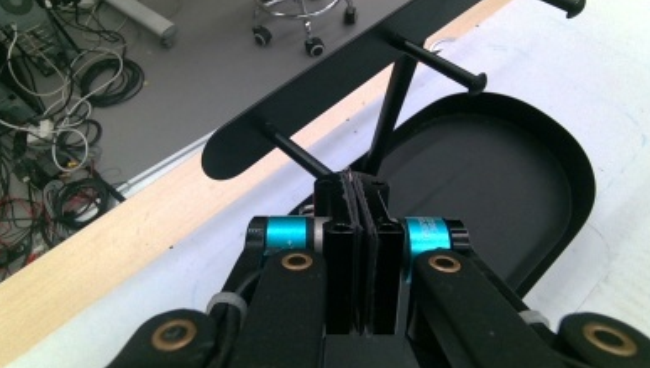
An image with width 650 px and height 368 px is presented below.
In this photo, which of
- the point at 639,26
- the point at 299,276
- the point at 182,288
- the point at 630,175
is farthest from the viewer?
the point at 639,26

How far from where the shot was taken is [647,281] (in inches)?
11.14

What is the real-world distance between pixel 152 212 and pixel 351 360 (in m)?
0.22

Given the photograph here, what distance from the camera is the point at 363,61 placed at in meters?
0.14

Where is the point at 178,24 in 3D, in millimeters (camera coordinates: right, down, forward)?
(-600, -654, 1471)

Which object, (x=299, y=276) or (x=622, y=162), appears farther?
(x=622, y=162)

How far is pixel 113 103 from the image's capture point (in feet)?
4.17

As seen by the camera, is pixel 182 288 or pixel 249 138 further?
pixel 182 288

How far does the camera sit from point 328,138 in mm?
354

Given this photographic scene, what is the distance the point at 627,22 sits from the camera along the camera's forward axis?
42.4 centimetres

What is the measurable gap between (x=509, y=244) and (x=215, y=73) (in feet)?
4.17

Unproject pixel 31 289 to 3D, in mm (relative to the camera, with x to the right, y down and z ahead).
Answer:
(-253, 91, 301)

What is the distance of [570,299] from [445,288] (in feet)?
0.90

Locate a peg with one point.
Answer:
[296,150]

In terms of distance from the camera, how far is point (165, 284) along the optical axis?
283 millimetres

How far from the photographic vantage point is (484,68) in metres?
0.39

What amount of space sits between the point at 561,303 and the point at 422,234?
0.843ft

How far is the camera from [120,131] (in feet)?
3.98
